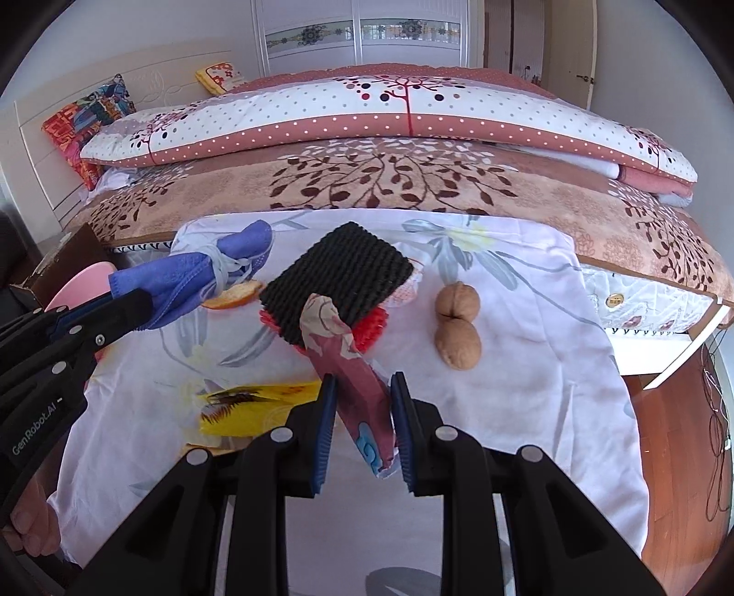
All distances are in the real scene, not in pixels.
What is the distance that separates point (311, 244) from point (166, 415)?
213 mm

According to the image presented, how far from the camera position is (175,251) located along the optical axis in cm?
30.2

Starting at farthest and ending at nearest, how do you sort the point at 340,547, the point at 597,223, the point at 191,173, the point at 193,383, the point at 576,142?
the point at 191,173, the point at 576,142, the point at 597,223, the point at 193,383, the point at 340,547

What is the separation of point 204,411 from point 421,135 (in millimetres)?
525

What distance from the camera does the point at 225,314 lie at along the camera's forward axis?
23.5 centimetres

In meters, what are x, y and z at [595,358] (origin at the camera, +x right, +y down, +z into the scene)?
(0.191, 0.039, 0.174)

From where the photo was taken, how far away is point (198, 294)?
12.7 centimetres

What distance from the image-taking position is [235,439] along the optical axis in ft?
0.534

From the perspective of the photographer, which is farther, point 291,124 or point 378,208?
point 291,124

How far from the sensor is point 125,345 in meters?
0.212

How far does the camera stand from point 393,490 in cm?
14.2

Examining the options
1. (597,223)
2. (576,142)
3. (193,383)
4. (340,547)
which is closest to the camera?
(340,547)

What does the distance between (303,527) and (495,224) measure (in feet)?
1.072

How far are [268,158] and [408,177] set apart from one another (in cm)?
26.6

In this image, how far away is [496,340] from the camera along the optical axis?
0.201 m

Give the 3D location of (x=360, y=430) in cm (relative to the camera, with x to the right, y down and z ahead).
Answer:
(-0.2, 5.1, 11.3)

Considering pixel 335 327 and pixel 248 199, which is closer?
pixel 335 327

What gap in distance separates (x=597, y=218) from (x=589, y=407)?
326 millimetres

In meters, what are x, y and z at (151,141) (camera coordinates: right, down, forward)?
(-0.517, -0.411, 0.441)

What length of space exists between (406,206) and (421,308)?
156 millimetres

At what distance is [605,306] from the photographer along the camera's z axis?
36.4 centimetres

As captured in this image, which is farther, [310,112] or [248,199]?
[310,112]

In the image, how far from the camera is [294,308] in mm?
190
